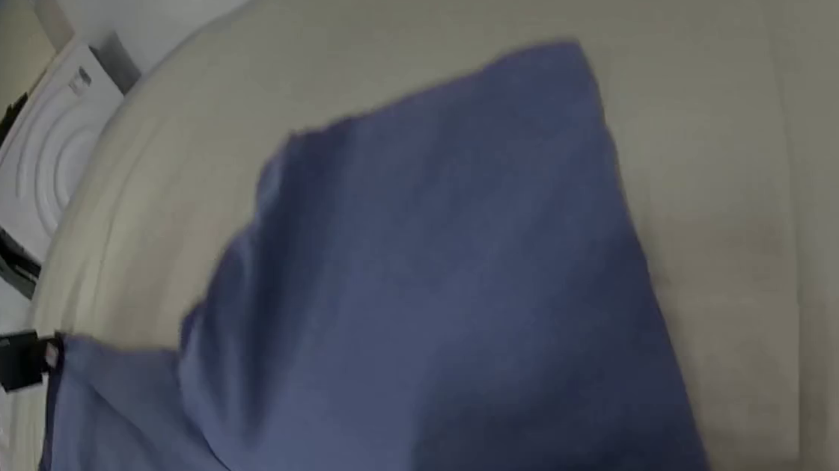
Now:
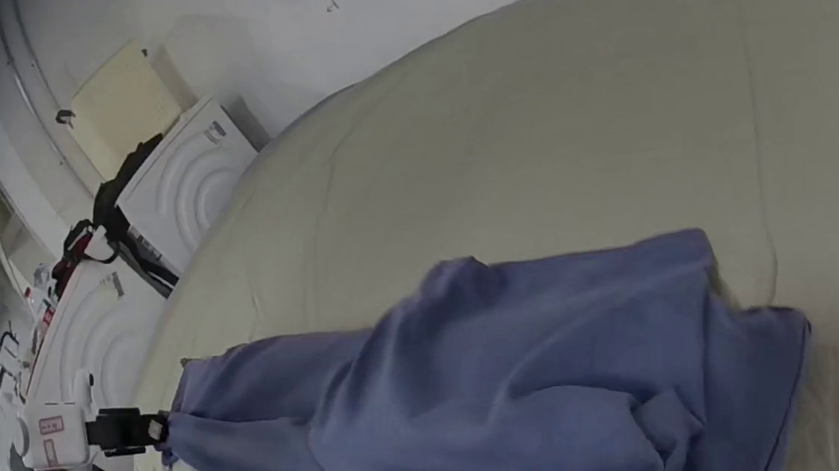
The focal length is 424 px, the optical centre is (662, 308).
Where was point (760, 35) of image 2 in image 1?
[825, 133]
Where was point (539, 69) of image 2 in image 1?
[340, 103]
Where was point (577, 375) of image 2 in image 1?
moved
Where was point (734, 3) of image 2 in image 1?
out of view
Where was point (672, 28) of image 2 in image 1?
[614, 40]
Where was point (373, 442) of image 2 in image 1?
moved
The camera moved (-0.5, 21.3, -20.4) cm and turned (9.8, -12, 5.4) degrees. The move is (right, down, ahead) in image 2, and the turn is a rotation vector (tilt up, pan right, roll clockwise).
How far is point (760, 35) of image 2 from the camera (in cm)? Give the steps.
Match in image 1: (825, 133)
Lens distortion: too large to triangulate
Depth ≈ 34.8 cm
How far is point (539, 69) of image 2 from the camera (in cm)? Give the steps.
Match in image 1: (340, 103)
Lens distortion: too large to triangulate
Depth ≈ 42.9 cm
